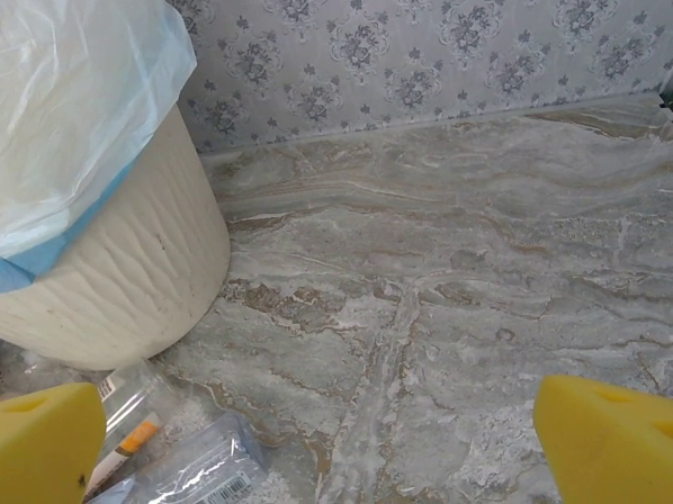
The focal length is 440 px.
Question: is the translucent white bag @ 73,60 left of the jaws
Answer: yes

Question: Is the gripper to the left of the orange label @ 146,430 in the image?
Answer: no

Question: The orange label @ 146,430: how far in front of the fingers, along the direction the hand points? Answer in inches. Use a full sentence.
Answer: Along the gripper's pointing direction, the orange label @ 146,430 lies ahead of the fingertips by 6.5in.

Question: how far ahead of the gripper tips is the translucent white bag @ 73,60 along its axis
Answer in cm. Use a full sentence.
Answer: The approach depth from the fingertips to the translucent white bag @ 73,60 is about 14.0cm.

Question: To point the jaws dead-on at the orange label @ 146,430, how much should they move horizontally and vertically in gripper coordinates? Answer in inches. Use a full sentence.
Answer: The sideways and vertical offset from the gripper's axis to the orange label @ 146,430 is 5.0in left and 7.9in down.

